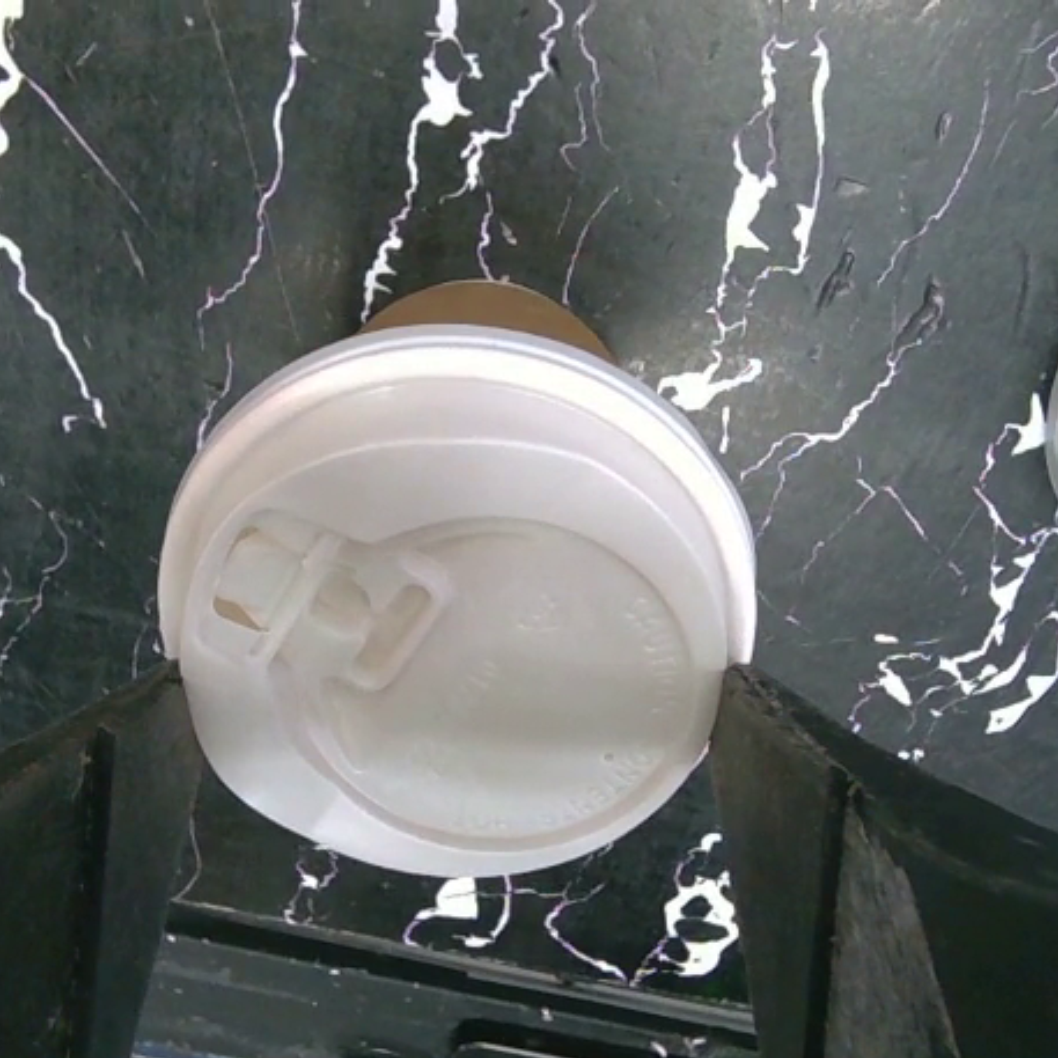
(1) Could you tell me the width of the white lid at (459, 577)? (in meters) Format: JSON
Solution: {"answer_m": 0.083}
